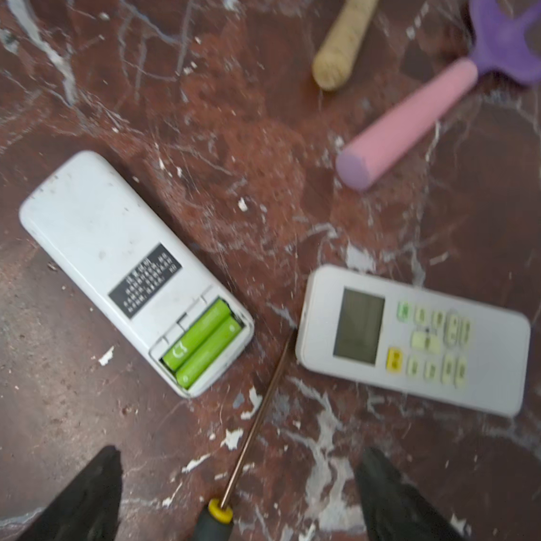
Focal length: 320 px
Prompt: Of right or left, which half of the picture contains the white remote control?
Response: left

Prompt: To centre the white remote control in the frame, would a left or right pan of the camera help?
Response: left

